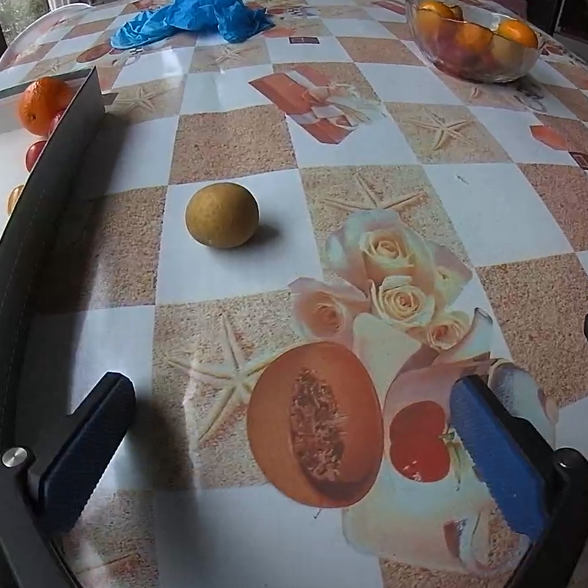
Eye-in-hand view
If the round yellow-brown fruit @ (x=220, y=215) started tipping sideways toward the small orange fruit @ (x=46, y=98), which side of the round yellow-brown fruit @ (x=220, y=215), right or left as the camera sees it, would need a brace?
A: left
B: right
A: left
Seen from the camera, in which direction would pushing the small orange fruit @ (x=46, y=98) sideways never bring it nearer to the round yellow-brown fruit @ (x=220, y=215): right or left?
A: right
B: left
B: left
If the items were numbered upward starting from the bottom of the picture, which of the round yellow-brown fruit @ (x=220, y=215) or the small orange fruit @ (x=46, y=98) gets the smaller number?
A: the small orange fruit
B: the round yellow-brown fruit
B: the round yellow-brown fruit
